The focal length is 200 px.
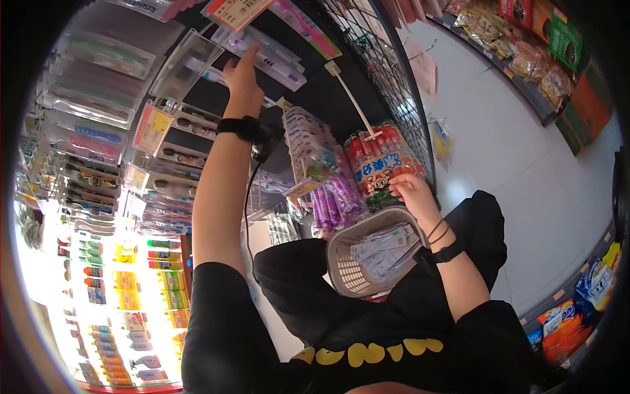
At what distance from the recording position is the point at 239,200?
272 millimetres

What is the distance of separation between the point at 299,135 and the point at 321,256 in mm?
476

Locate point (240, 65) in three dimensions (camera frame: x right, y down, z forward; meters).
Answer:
(-0.124, -0.203, 0.246)

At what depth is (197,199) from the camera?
9.61 inches

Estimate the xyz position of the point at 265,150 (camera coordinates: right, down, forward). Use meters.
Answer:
(-0.088, -0.075, 0.310)

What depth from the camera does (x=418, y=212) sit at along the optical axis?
0.33m

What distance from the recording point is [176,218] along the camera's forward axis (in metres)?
0.48

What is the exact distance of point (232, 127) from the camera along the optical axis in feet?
0.86

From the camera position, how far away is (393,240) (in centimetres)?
72.5

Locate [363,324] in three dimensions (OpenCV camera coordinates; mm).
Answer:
(97, 289, 382)

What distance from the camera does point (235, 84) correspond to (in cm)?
25.4

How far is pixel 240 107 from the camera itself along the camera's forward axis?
0.26 metres

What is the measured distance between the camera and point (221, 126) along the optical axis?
0.26 meters
